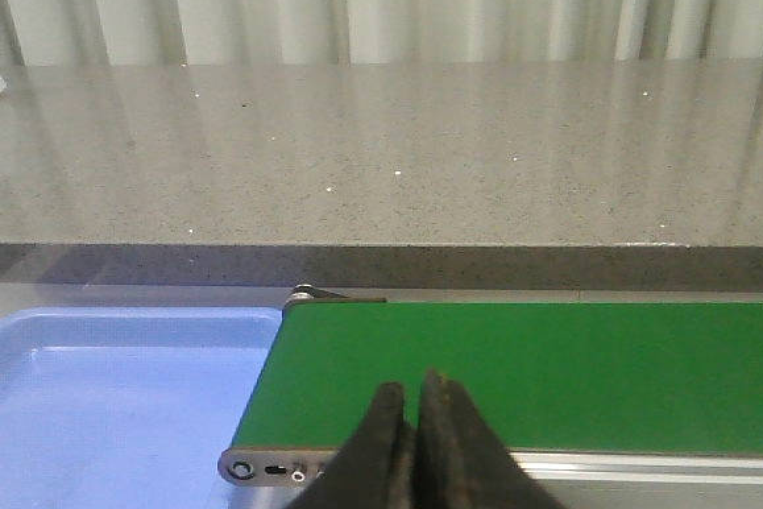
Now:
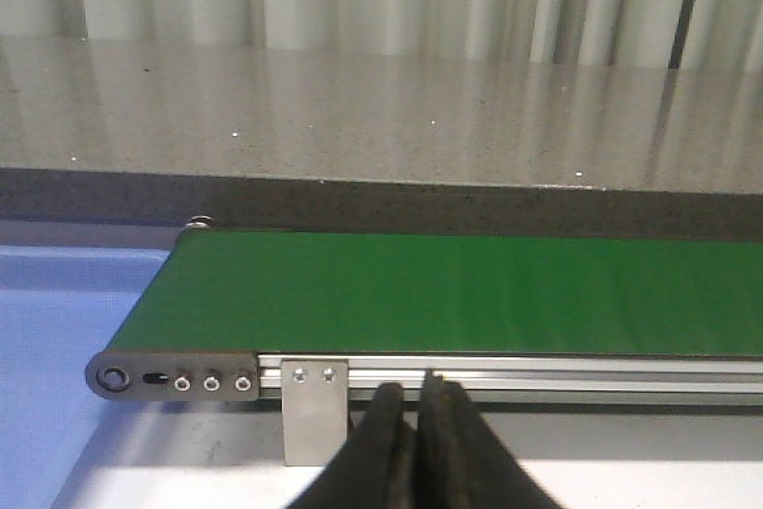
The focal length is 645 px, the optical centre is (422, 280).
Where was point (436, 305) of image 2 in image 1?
[520, 390]
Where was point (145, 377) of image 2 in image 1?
[267, 469]
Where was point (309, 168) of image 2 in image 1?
[397, 230]
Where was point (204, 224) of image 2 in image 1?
[307, 294]
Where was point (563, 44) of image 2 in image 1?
[650, 39]
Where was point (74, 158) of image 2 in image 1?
[191, 230]
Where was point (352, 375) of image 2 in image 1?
hidden
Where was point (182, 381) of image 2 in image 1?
[298, 474]
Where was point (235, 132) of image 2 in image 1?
[329, 186]
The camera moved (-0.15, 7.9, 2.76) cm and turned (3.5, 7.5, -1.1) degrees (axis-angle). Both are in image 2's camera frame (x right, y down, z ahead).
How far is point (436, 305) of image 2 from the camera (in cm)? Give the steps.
Same point in image 1: (520, 390)
Lens distortion: small
Corrected for the turn = (520, 390) rotated by (-3.5, -7.5, 1.1) degrees = (433, 431)
Shift in y = 431 - 305 = 126 px
Pixels from centre = 431 - 280 = 151 px
Depth = (focal length * move down - pixels from centre * move ahead) / shift = (645 * 7.9 - 151 * 2.76) / 126 = (5095.5 - 416.76) / 126 = 4678.74 / 126 = 37.1 cm
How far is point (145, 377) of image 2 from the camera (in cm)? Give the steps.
Same point in image 1: (267, 469)
Lens distortion: small
Corrected for the turn = (267, 469) rotated by (-3.5, -7.5, 1.1) degrees = (166, 518)
Shift in y = 518 - 377 = 141 px
Pixels from centre = 518 - 280 = 238 px
Depth = (focal length * move down - pixels from centre * move ahead) / shift = (645 * 7.9 - 238 * 2.76) / 141 = (5095.5 - 656.88) / 141 = 4438.62 / 141 = 31.5 cm
